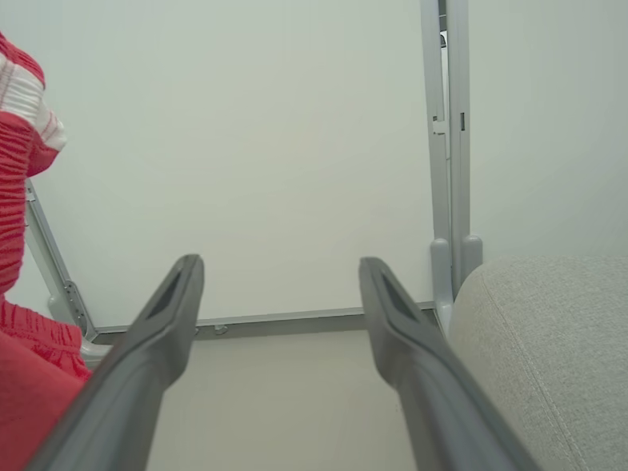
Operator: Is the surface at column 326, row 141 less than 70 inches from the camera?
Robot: Yes.
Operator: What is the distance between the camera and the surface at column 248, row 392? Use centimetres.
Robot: 86.7 centimetres.
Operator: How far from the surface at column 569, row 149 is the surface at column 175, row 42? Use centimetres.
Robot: 81.6 centimetres.
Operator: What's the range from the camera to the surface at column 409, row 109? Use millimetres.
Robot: 812 millimetres.
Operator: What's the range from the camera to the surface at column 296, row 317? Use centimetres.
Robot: 100.6 centimetres.
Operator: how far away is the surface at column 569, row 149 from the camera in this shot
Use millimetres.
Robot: 812 millimetres.
